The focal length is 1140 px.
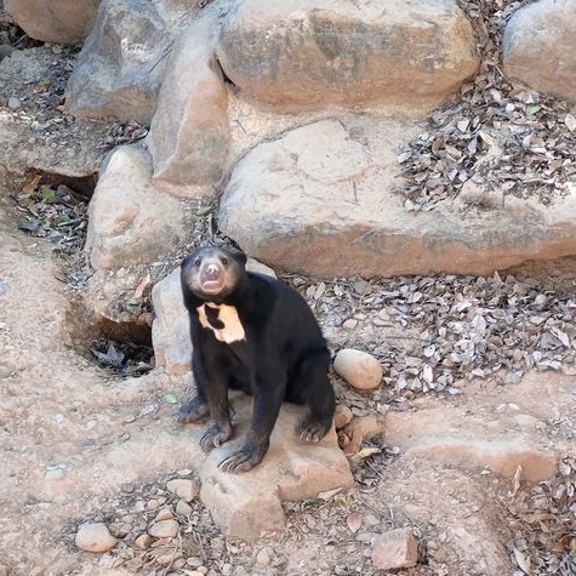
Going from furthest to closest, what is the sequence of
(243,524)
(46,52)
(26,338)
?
1. (46,52)
2. (26,338)
3. (243,524)

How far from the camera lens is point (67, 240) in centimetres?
732

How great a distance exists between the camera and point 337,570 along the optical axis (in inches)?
199

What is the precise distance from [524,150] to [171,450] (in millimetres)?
2601

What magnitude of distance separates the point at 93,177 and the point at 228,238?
157 centimetres

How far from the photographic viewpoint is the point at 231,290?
5066 mm

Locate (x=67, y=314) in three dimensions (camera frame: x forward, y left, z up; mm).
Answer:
(6623, 1289, -156)

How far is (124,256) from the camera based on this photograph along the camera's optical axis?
273 inches

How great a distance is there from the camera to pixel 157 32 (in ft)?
25.8

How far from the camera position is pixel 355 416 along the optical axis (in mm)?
5766

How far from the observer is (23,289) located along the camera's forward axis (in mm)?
6666

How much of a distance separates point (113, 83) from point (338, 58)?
2070mm

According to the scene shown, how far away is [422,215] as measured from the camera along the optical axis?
20.9 feet

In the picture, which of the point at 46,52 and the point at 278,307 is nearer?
the point at 278,307

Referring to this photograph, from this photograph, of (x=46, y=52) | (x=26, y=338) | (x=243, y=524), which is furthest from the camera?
(x=46, y=52)

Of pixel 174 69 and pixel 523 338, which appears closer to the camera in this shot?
pixel 523 338

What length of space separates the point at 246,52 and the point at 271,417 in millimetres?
2580

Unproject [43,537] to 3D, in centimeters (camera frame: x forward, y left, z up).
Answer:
(523, 113, -115)

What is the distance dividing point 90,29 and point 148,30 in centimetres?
117

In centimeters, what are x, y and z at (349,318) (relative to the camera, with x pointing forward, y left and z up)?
(632, -34, -17)

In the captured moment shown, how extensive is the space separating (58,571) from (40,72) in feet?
15.9

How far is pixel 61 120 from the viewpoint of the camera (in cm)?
826

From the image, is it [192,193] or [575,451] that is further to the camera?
[192,193]
